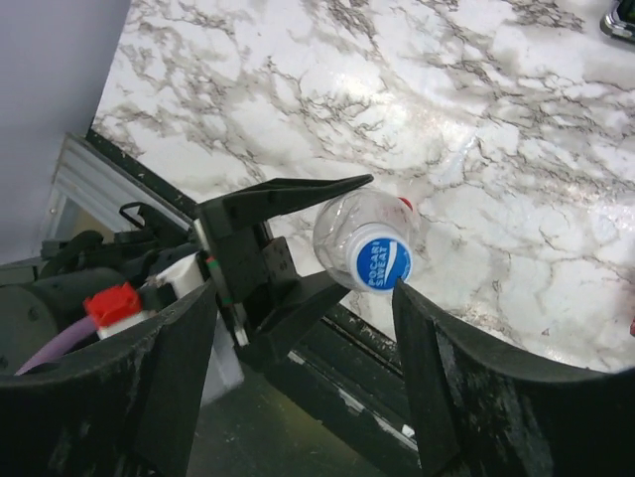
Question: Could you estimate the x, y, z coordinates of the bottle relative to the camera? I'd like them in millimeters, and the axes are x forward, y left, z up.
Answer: [181, -22, 5]

